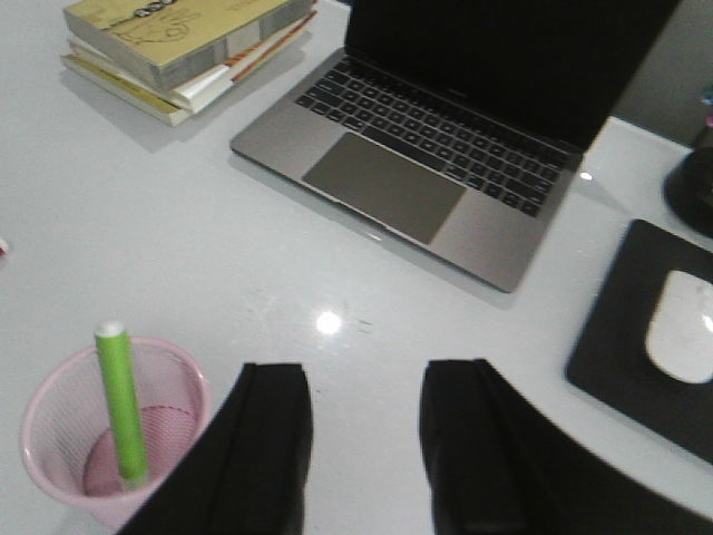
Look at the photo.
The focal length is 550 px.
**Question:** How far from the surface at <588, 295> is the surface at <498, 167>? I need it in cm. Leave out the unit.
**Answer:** 15.2

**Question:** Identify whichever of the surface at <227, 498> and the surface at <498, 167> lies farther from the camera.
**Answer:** surface at <498, 167>

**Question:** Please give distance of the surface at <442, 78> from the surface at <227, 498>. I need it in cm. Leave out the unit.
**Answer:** 58.5

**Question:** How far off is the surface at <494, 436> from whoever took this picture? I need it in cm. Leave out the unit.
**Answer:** 8.9

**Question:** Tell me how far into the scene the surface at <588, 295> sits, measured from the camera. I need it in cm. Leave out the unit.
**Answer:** 48.0

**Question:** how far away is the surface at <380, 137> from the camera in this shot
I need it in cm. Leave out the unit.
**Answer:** 55.5

